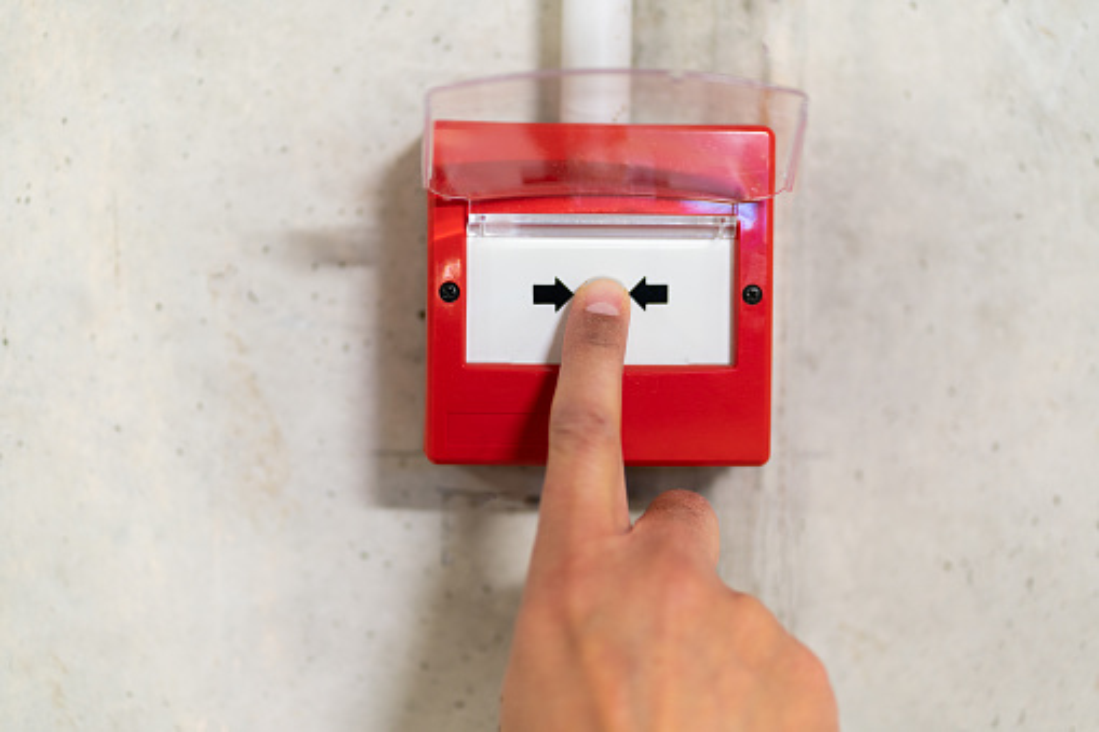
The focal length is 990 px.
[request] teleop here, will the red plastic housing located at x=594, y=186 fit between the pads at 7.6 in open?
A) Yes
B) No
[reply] A
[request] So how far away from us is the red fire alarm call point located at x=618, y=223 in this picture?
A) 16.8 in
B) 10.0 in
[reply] B
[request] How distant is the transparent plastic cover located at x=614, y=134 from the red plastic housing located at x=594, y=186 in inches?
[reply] 0.6 in
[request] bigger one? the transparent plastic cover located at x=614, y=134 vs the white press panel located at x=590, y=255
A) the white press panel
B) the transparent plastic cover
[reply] B
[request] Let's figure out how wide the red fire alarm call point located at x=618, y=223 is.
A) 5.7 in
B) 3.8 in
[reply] B
